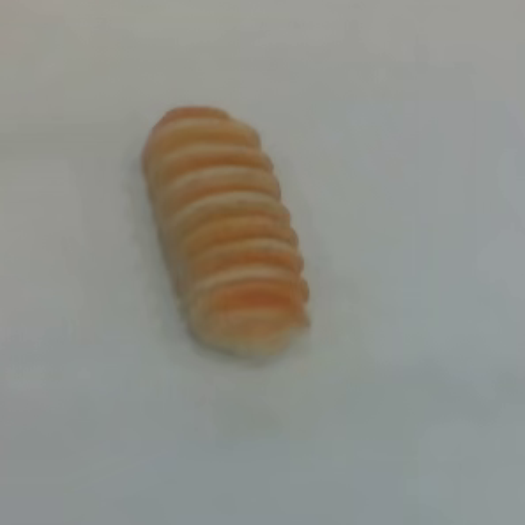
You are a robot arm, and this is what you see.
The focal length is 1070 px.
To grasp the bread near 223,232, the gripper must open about 6.4 cm.
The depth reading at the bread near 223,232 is 49.8 cm.
